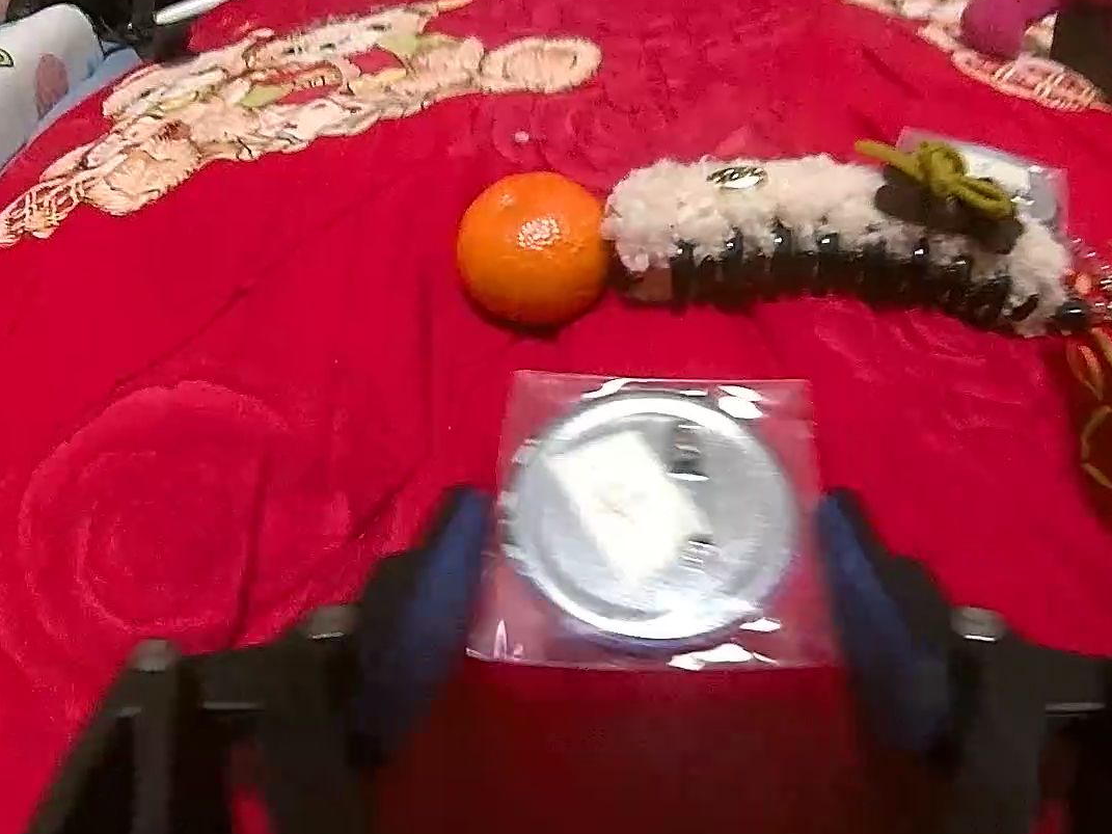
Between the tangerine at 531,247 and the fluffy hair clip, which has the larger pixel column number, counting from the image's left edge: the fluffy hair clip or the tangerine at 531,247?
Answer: The fluffy hair clip
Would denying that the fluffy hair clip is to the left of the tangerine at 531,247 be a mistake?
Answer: No
